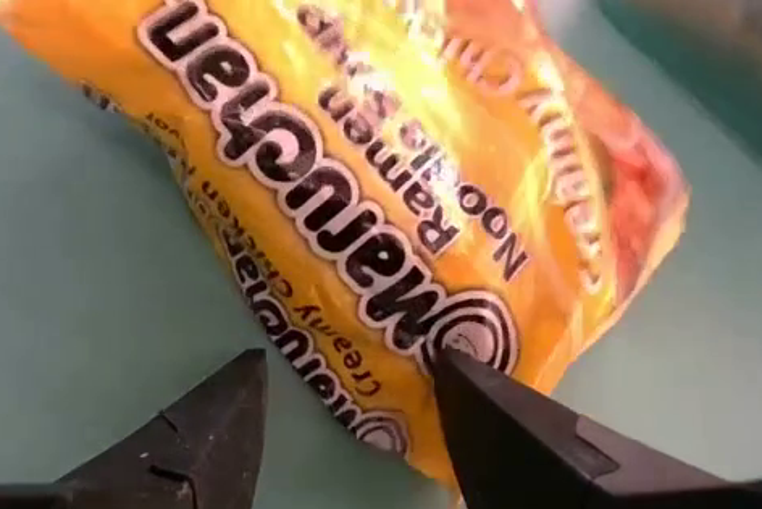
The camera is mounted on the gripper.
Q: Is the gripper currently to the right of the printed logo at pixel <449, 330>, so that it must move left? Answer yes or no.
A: no
